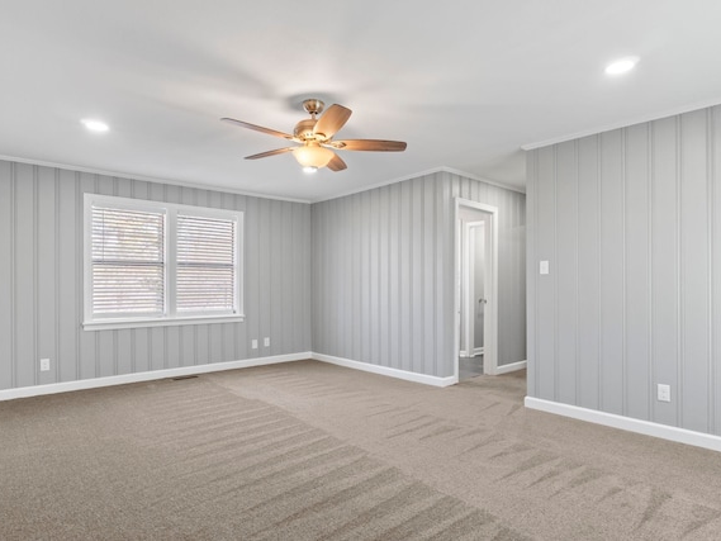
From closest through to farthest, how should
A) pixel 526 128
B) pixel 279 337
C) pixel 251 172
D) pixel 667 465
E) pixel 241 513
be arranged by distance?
1. pixel 241 513
2. pixel 667 465
3. pixel 526 128
4. pixel 251 172
5. pixel 279 337

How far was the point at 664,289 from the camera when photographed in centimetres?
337

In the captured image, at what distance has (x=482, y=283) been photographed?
24.0 feet

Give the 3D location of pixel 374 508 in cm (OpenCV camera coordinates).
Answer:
(7, 124, 233)

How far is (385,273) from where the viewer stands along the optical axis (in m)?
5.82

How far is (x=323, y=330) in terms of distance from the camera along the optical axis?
682 centimetres

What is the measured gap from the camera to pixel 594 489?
2512mm

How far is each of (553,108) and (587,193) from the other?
92 centimetres

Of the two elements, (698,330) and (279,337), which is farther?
(279,337)

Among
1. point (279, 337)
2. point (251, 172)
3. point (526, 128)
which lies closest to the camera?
point (526, 128)

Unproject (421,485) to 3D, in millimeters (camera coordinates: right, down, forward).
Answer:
(352, 1246, 2570)

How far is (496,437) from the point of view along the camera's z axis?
337 cm

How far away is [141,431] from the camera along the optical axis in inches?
141

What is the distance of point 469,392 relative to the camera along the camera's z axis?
4.80 meters

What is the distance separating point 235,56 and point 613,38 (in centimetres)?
206

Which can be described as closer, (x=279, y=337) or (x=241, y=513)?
(x=241, y=513)

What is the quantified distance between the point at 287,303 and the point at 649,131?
502 centimetres

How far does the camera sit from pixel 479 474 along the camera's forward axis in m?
2.72

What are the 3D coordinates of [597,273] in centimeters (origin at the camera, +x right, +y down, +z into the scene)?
(201, 2, 375)

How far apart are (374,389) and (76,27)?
402 centimetres

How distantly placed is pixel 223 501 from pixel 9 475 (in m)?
1.46

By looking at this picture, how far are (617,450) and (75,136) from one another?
16.5 ft

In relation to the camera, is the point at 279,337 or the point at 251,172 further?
the point at 279,337
